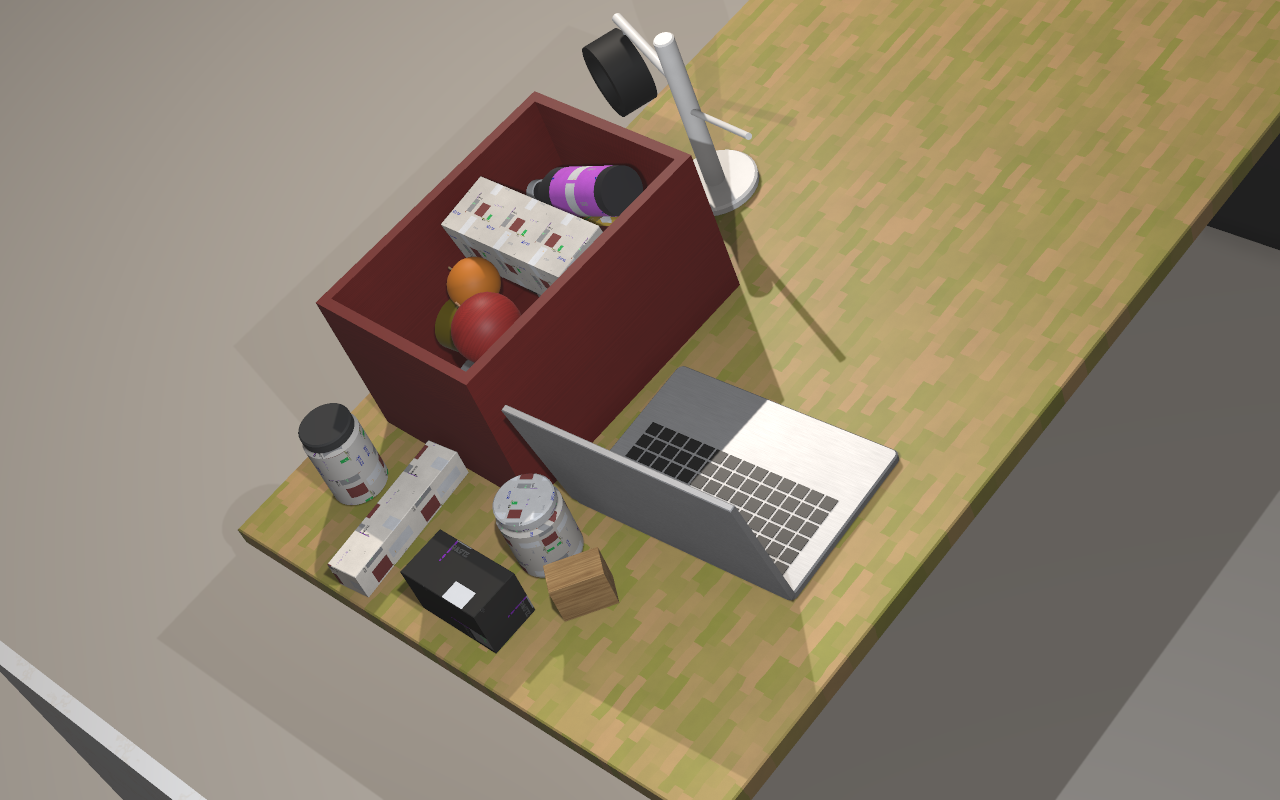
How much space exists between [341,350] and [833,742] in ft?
4.291

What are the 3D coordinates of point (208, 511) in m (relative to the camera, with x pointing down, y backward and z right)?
(0.196, -3.642, -0.758)

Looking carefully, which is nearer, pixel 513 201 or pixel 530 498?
pixel 530 498

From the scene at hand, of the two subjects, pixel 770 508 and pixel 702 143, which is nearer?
pixel 770 508

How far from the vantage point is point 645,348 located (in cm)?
241.7

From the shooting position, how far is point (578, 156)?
2517 mm

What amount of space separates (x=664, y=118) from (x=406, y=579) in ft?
2.584

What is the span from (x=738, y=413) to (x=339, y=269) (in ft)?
5.765

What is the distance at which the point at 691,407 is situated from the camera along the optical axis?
7.822 feet

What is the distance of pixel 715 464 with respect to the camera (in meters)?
2.319

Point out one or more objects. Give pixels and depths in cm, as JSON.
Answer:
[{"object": "block", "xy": [580, 584], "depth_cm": 221.4}, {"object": "box", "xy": [468, 590], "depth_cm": 222.8}]

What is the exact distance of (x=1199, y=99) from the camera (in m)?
2.478

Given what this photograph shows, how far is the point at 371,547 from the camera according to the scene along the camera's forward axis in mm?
2350

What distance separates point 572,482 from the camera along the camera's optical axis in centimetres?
229.2

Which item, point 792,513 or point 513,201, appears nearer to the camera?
point 792,513

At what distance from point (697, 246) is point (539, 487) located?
1.194 feet

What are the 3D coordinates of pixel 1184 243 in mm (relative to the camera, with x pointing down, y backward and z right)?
(-178, -2360, 620)

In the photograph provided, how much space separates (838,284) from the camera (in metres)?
2.457
